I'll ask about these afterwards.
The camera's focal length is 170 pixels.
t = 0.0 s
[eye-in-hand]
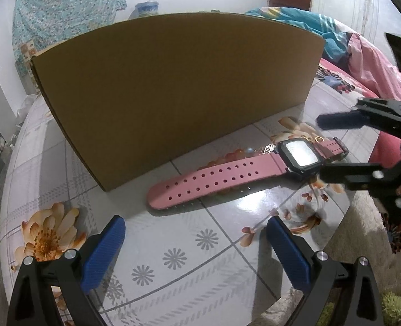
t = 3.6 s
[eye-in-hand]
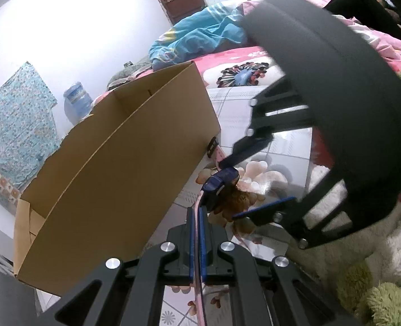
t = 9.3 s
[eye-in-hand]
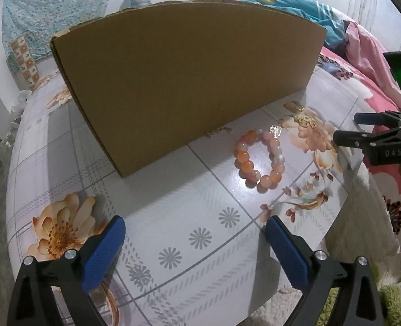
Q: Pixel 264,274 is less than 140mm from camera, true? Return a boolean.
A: true
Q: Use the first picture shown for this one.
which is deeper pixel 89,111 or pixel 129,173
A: pixel 129,173
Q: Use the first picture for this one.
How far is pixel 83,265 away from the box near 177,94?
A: 108mm
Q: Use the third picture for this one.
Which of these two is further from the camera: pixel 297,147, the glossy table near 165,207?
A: pixel 297,147
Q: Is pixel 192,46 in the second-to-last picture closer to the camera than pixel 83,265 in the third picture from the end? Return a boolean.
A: false
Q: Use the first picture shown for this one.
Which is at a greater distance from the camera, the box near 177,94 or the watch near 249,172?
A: the watch
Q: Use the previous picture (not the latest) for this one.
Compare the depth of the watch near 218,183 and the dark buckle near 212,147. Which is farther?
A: the dark buckle
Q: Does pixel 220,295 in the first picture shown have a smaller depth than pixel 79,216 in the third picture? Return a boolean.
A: true
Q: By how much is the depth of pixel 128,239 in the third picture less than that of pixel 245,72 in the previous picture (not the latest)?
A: 217mm
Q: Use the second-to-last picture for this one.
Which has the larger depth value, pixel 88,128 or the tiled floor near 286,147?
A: pixel 88,128
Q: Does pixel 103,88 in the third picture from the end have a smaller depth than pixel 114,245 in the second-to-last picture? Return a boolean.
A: true
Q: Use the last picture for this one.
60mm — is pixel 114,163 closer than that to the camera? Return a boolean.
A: false
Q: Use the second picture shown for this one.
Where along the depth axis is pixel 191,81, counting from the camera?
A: 189mm
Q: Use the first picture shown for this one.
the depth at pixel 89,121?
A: 79mm
